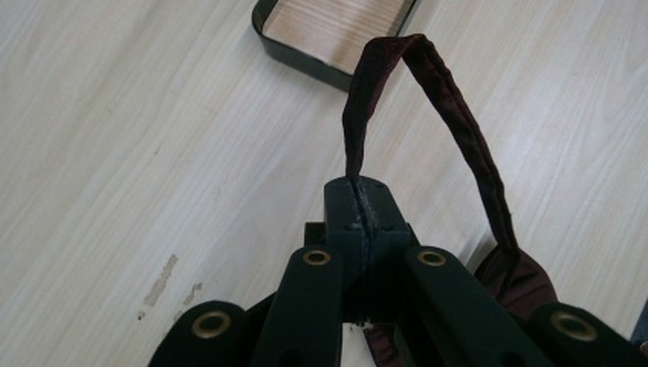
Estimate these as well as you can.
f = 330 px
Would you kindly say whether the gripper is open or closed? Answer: The gripper is closed, with its fingertips pressed together.
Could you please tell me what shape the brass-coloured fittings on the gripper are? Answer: Round, like rings
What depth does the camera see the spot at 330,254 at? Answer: 0.074 m
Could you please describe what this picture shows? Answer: A black gripper pinches a dark maroon fabric strap above a pale wood-grain surface, with part of a dark-rimmed tray or box at the top of the view.
